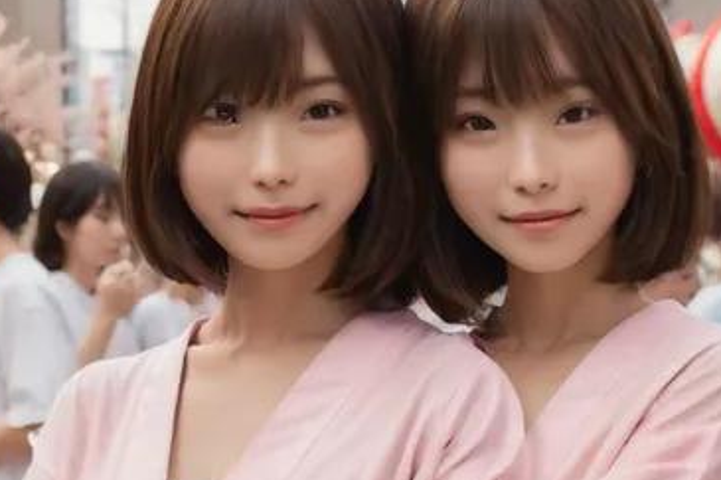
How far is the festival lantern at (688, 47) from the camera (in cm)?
665.4
